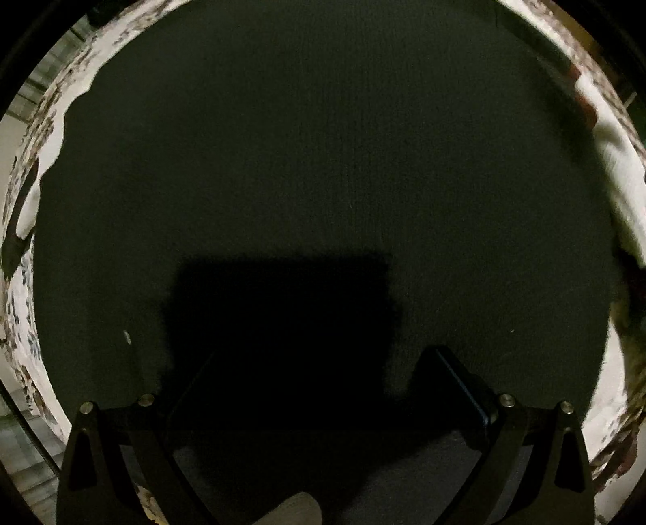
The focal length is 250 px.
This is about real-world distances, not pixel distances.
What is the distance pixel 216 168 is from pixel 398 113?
0.140 m

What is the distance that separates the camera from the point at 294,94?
0.162 metres

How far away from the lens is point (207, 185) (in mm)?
165

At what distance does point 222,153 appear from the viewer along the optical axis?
0.540 ft

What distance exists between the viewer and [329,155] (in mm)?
159

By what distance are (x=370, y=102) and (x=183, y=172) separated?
0.153 meters

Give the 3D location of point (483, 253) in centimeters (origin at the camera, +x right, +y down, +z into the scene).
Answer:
(11.2, -0.8, 14.9)

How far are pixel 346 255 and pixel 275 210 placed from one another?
0.055m

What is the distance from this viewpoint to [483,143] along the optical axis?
0.494ft

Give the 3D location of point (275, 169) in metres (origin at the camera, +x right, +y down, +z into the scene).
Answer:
(-0.032, -0.064, 0.162)

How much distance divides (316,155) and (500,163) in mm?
142

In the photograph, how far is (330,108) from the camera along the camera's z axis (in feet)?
0.523

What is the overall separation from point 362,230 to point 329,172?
0.045m

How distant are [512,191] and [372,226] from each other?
4.73 inches

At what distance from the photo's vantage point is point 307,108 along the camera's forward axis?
0.161 metres

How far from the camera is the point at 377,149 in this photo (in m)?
0.157

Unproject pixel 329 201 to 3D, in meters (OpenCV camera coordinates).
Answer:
(0.004, -0.040, 0.159)

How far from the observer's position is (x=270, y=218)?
162 millimetres
